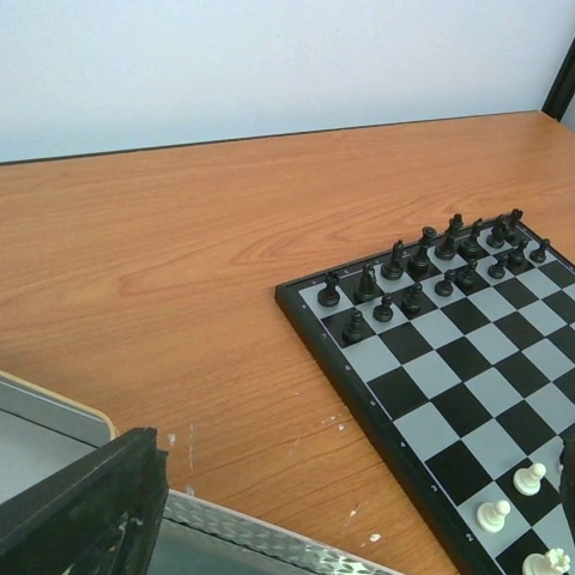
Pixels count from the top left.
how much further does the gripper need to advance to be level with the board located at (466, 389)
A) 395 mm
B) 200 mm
B) 200 mm
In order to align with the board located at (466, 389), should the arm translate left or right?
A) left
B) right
B) right
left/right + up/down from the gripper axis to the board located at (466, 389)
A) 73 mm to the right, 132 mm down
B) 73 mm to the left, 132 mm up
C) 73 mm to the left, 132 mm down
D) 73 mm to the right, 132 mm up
A) 73 mm to the right, 132 mm down
